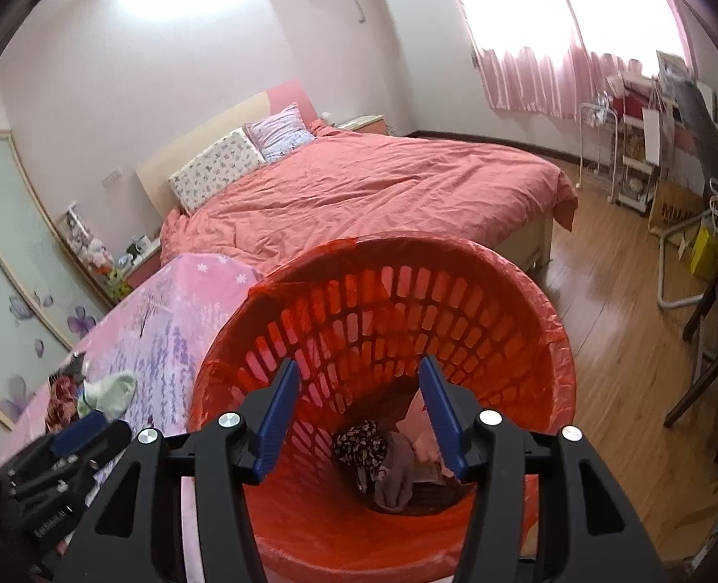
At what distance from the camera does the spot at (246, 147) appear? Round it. 6 ft
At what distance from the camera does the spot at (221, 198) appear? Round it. 5 ft
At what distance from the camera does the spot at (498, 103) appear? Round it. 6 ft
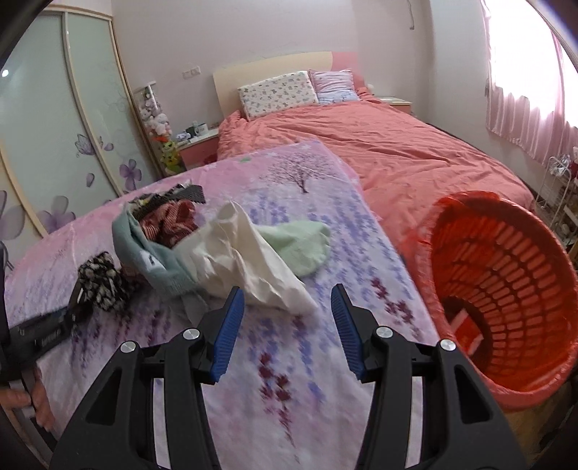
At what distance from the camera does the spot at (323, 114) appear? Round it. 5 ft
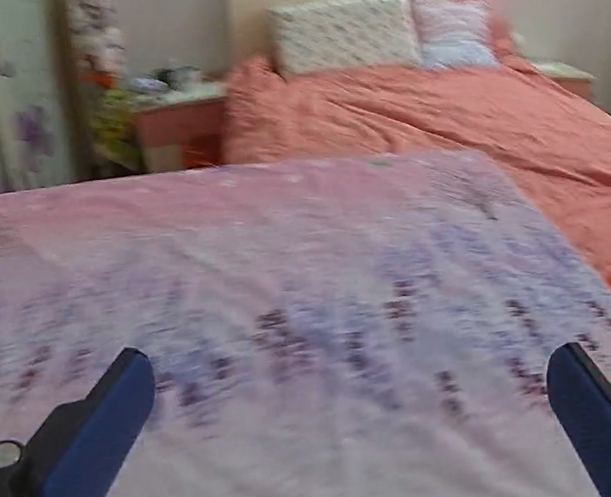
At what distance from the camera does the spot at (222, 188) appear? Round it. 2 ft
